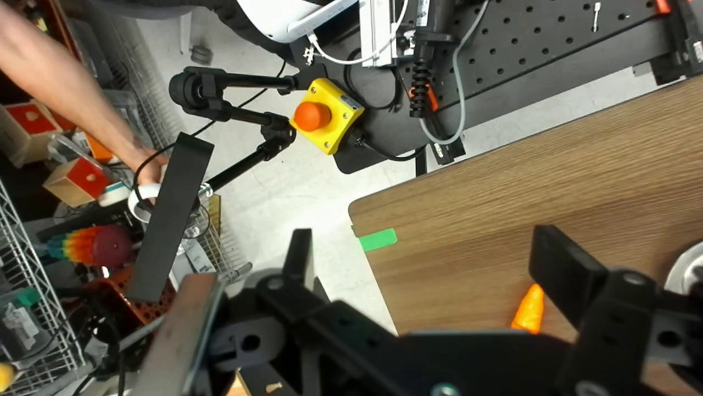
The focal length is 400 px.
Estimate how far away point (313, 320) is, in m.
0.091
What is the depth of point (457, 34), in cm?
48.9
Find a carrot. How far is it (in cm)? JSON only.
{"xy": [529, 312], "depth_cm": 53.4}
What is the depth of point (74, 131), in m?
1.370
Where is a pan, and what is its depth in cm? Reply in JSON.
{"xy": [683, 273], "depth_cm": 47.0}
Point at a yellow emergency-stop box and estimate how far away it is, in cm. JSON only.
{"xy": [327, 116], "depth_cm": 51.8}
